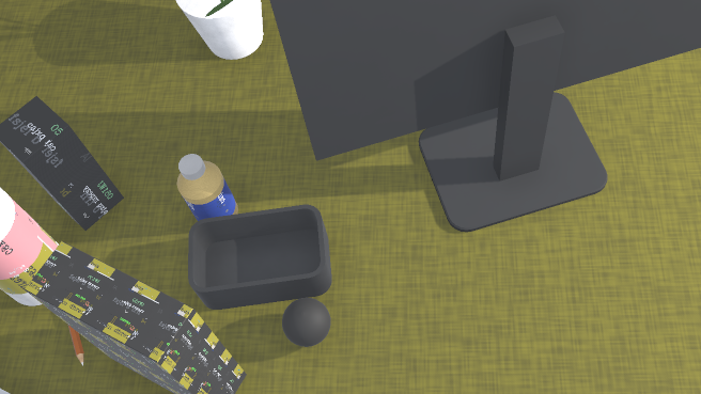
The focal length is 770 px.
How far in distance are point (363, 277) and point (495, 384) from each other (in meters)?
0.21

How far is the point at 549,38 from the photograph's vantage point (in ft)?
2.58

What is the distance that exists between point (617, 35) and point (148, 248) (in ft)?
2.12

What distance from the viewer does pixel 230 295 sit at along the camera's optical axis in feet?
3.11

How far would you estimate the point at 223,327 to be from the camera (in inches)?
38.22

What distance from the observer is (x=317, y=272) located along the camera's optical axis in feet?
3.04

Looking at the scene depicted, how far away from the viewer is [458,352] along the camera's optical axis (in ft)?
3.02

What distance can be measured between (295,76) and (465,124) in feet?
1.20

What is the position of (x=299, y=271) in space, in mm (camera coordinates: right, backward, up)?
(-65, -993, -96)

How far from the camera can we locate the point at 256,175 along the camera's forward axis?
107.6cm

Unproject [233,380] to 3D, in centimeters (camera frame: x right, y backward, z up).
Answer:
(-13.7, -90.6, -21.5)

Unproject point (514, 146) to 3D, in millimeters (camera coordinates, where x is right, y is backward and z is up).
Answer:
(203, -951, 62)

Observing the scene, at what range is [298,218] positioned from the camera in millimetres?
994

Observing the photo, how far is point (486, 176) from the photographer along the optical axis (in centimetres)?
102.2

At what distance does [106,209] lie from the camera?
3.506 feet
